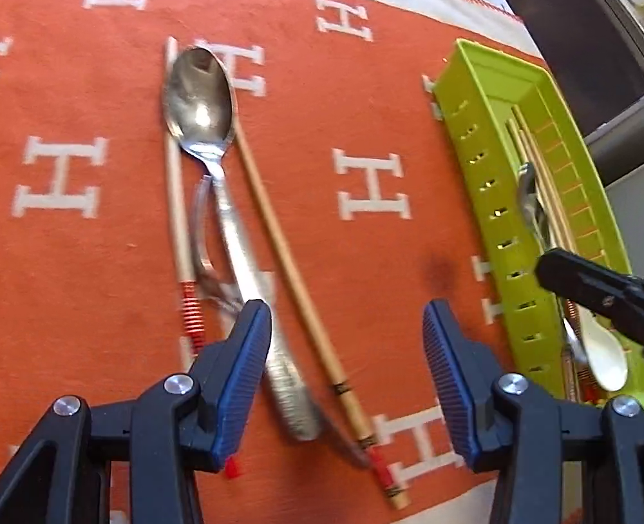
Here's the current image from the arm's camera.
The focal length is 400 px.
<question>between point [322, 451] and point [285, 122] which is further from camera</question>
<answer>Depth comparison of point [322, 451] and point [285, 122]: the farther is point [285, 122].</answer>
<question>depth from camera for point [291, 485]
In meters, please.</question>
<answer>Measured from the camera, point [291, 485] is 0.164 m away.</answer>
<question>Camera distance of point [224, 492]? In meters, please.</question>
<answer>Measured from the camera, point [224, 492] is 0.153 m away.</answer>
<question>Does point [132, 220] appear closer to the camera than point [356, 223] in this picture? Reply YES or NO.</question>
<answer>YES</answer>
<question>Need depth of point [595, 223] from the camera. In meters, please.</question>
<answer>In this image, the depth of point [595, 223] is roughly 0.262 m.</answer>
